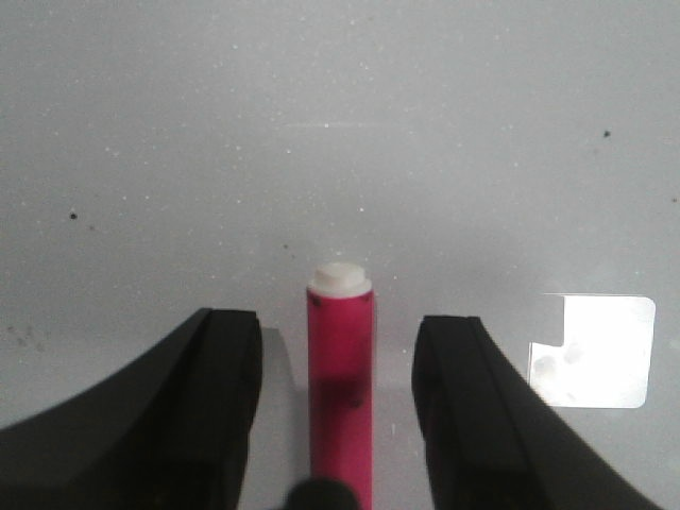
The camera sees the spot at (325, 434) at a depth of 11.9 centimetres.
Between the spot at (354, 347) and the spot at (39, 306), the object deeper in the scene is the spot at (39, 306).
Depth comparison of the spot at (323, 228) and the spot at (98, 494): the farther is the spot at (323, 228).
